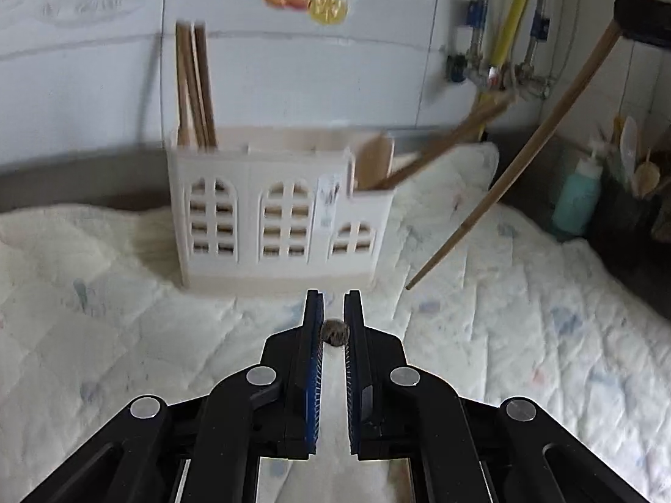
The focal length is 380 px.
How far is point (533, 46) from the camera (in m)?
0.493
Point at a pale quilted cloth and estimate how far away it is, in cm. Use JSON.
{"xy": [62, 312], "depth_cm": 26.7}
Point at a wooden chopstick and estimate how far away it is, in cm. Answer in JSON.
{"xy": [204, 102], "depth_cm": 23.9}
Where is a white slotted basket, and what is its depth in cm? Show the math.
Position in the image: (269, 212)
Endpoints: (173, 213), (389, 208)
Apparent size = √((389 - 173)² + (213 - 208)²) = 216 px
True size ≈ 18.5 cm
Distance from the camera = focal length × true size / apparent size = 380 × 18.5 / 216 = 32.5 cm
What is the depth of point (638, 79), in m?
0.474
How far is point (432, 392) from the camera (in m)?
0.072
